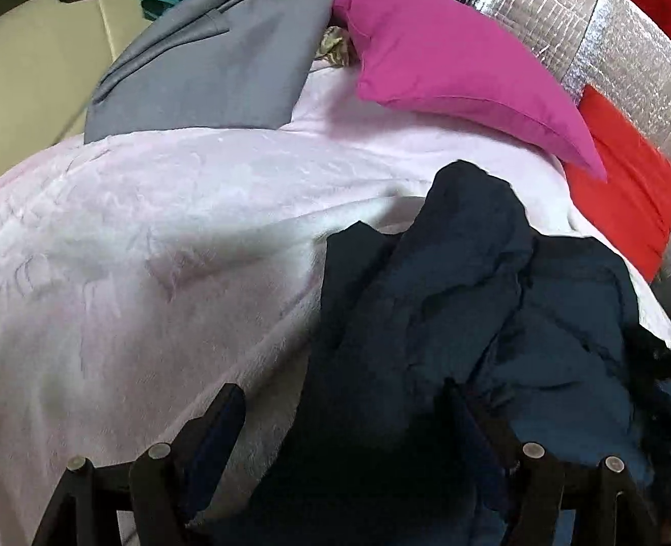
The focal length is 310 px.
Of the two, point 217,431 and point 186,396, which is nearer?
point 217,431

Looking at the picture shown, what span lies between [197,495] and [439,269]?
12.8 cm

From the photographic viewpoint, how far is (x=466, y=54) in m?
0.23

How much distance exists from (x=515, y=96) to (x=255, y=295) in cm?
31.6

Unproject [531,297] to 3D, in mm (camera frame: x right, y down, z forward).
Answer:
(101, 10, 139)

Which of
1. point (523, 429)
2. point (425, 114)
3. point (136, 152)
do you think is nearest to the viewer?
point (523, 429)

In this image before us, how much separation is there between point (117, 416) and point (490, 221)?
21.7 centimetres

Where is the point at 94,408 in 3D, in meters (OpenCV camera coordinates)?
(-0.123, 0.064, 0.111)

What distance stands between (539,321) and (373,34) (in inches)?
11.49

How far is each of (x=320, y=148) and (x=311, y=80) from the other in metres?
0.13

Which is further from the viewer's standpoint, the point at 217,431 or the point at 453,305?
the point at 453,305

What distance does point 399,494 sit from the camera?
0.08 meters

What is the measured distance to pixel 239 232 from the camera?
0.658 ft

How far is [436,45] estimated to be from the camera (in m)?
0.23

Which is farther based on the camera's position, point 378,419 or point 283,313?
point 283,313

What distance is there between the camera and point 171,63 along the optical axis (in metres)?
0.26

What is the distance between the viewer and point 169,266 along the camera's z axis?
0.17m

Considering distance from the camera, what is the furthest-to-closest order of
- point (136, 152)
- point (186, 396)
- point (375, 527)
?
1. point (136, 152)
2. point (186, 396)
3. point (375, 527)

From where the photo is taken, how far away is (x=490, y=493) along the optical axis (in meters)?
0.06

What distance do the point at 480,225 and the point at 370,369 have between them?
9.7 centimetres

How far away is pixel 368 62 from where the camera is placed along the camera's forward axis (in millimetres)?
233

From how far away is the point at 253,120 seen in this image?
305 mm

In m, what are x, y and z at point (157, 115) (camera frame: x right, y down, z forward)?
(-0.188, -0.172, 0.263)
